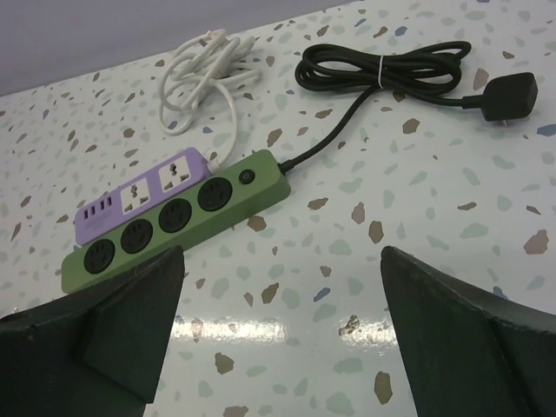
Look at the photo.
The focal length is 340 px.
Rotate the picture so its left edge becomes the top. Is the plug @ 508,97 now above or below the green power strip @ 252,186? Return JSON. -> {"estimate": "below"}
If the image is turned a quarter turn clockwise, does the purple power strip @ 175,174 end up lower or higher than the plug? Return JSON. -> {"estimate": "higher"}
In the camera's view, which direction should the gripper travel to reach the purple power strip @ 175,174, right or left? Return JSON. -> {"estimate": "left"}
